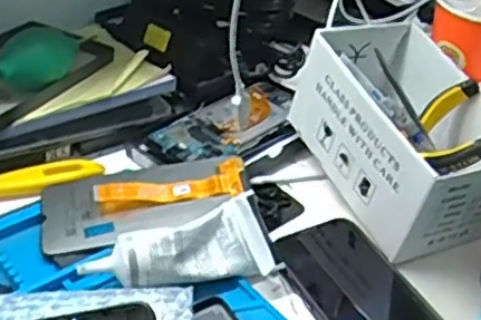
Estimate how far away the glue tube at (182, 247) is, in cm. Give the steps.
Endpoints: (78, 273), (256, 213)
Actual size ≈ 13.1 cm
Apparent size = sqrt((256 - 78)^2 + (273 - 213)^2) = 188 px
Focal length ≈ 710 px
Depth = focal length * actual size / apparent size = 710 * 13.1 / 188 = 49.5 cm
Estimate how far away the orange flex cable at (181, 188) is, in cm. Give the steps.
Endpoints: (94, 199), (243, 167)
Actual size ≈ 11.8 cm
Apparent size = sqrt((243 - 94)^2 + (199 - 167)^2) = 152 px
Depth = focal length * actual size / apparent size = 710 * 11.8 / 152 = 55.1 cm
